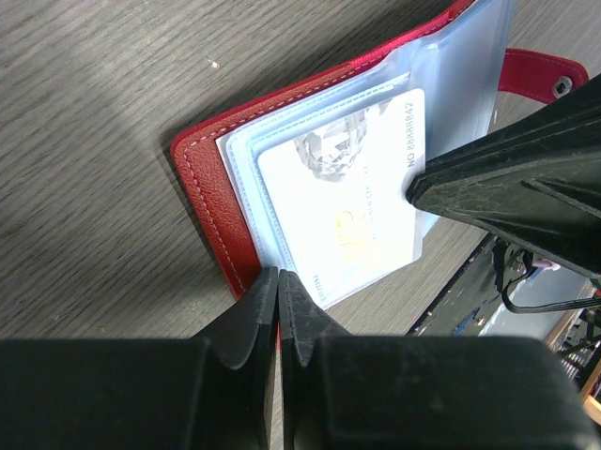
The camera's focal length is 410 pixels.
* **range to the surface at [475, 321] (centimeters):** 34.3
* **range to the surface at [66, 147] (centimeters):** 9.1
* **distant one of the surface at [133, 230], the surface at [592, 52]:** surface at [592, 52]
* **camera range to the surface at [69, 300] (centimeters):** 10.5
